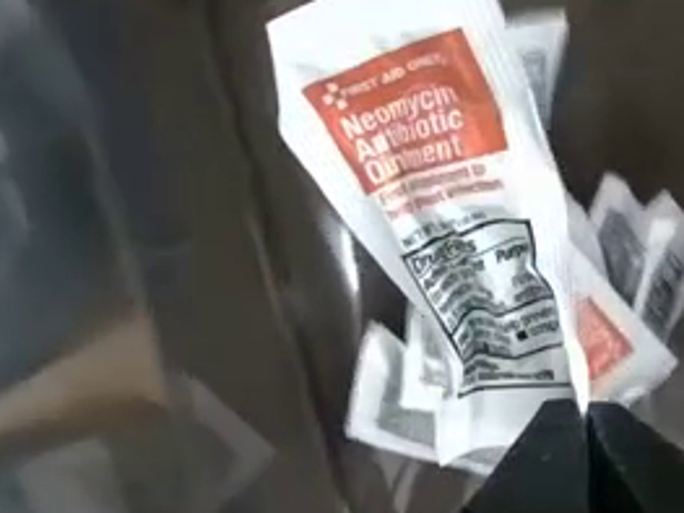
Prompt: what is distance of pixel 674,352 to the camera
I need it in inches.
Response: 7.2 inches

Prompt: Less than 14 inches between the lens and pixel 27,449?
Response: Yes

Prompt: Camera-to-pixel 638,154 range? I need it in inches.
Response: 7.1 inches

